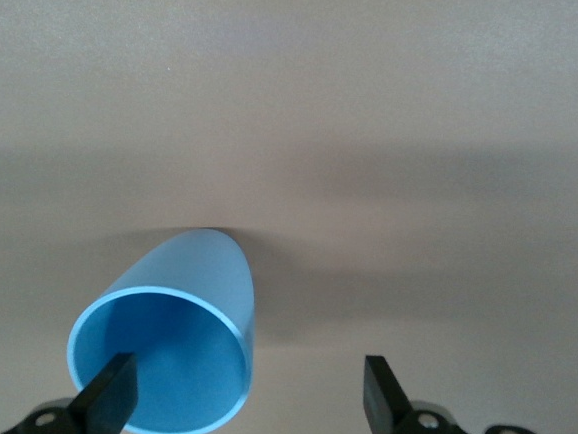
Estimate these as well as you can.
**Question:** Depth of the surface at (20, 2) from the viewer, in cm?
**Answer:** 20.8 centimeters

**Question:** Between the surface at (496, 247) and the surface at (106, 94), which is at greater depth?
**Answer:** The surface at (496, 247)

**Question:** What distance is the surface at (292, 200) from the camera at, in cm?
**Answer:** 24.6 centimeters

**Question:** Find the distance between the surface at (496, 247) and the surface at (106, 94). In cm, please.
**Answer:** 26.3 centimeters

**Question:** More than 40 centimeters between the camera and the surface at (303, 173)?
**Answer:** Nope

**Question:** How much distance separates the camera from the surface at (52, 260), in cm?
**Answer:** 25.6 centimeters

